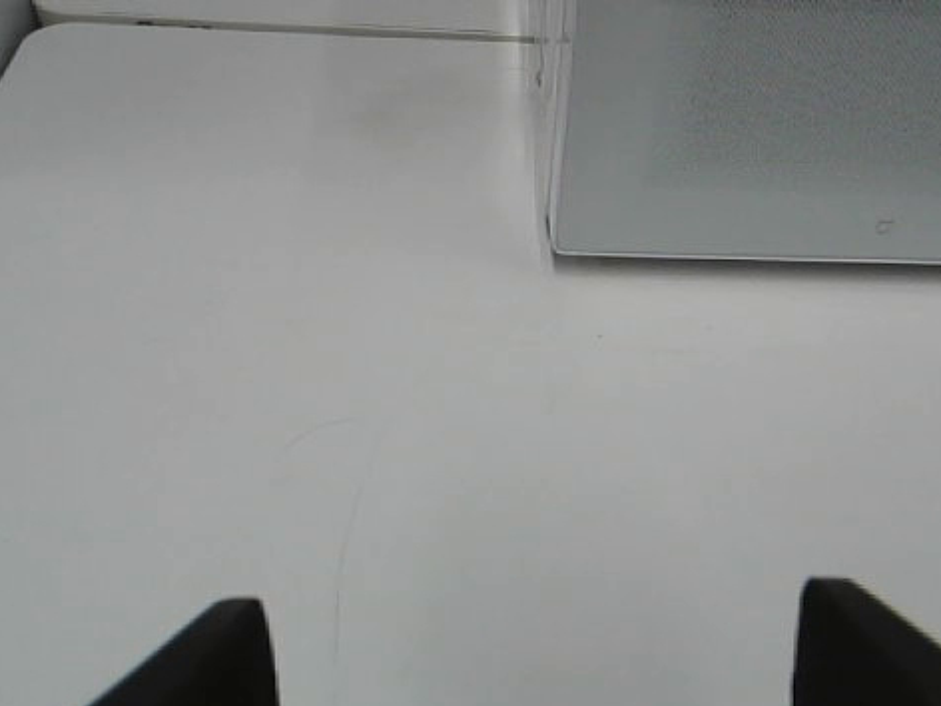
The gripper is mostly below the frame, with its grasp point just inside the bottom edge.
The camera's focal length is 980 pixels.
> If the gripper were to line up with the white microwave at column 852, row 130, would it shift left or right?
Right
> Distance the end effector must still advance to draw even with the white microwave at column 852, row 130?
~361 mm
